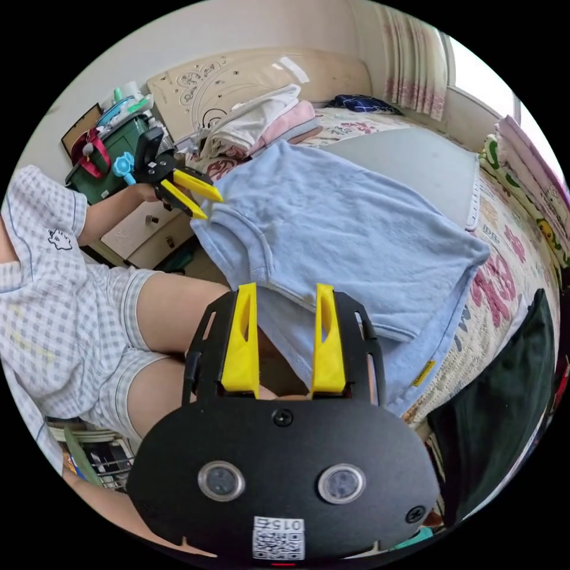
What is the distance between the camera and the spot at pixel [281, 198]?

approx. 13 inches

How far apart, point to point, are the spot at pixel [342, 350] and the spot at pixel [157, 281]?

approx. 15 inches

I need to know which is nearer the camera, the spot at pixel [317, 274] or the spot at pixel [157, 281].

the spot at pixel [317, 274]

Which would the camera see as farther away: the spot at pixel [145, 262] or the spot at pixel [342, 350]?

the spot at pixel [145, 262]

Work out how far the spot at pixel [300, 202] is from the camera's viewpoint.

approx. 12 inches

How far apart are the spot at pixel [300, 202] and the spot at pixel [424, 236] in real space, point to point?

approx. 10 inches

What's the depth to the spot at pixel [424, 236]?

approx. 9 inches

